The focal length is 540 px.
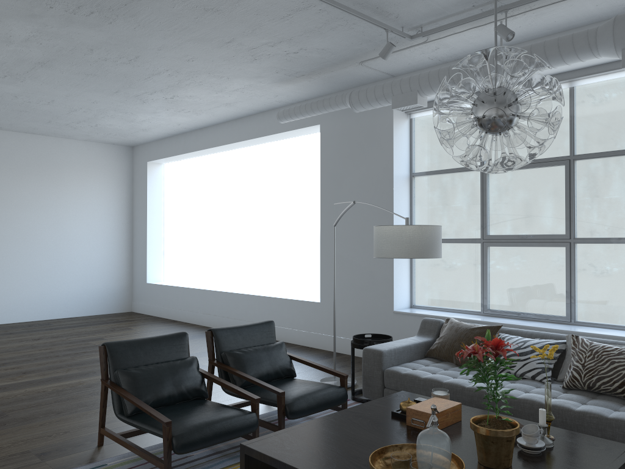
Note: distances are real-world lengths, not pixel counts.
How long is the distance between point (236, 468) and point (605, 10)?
14.4 feet

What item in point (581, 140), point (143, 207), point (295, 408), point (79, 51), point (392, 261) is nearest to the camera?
point (295, 408)

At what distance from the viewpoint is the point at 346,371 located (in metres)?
5.70

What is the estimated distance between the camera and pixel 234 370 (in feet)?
13.0

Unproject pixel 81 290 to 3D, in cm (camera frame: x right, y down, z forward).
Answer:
(-423, 102, 990)

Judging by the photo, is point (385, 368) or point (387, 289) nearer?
point (385, 368)

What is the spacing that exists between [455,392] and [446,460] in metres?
1.57

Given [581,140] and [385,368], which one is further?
[581,140]

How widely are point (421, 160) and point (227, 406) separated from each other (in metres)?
14.3

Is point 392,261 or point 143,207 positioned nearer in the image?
point 392,261

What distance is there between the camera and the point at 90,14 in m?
4.44

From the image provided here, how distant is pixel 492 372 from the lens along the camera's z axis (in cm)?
238

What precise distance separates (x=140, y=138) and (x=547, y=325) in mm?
7577

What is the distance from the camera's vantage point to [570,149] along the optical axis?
16.6 ft

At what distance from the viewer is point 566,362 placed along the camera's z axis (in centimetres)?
376

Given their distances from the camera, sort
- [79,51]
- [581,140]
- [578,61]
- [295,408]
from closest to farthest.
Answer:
[295,408]
[578,61]
[79,51]
[581,140]

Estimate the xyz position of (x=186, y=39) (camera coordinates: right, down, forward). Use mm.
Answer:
(-1161, -1790, 4985)

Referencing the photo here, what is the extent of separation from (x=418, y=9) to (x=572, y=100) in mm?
1820

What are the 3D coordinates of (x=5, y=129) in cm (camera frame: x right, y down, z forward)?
(-510, -174, 898)

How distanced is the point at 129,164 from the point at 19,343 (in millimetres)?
4369

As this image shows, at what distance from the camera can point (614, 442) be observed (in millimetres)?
2598

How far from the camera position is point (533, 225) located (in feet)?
57.4

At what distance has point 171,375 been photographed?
143 inches
